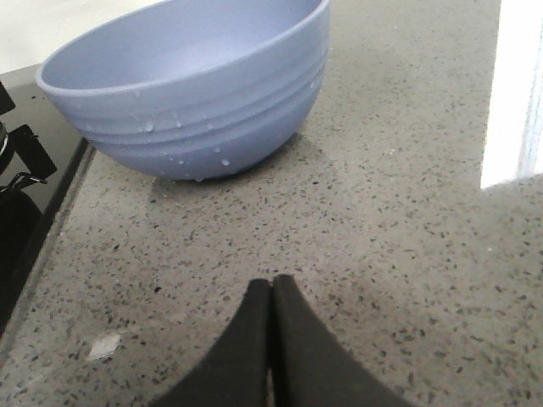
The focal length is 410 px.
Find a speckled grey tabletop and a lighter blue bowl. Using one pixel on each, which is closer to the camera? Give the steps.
Speckled grey tabletop: at (390, 213), depth ~ 18.0 cm
Lighter blue bowl: at (187, 85), depth ~ 15.6 cm
Depths: 15.6 < 18.0
Closer: lighter blue bowl
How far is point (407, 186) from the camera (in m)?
0.19
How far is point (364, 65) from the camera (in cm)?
30.7
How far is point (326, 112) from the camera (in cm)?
26.3
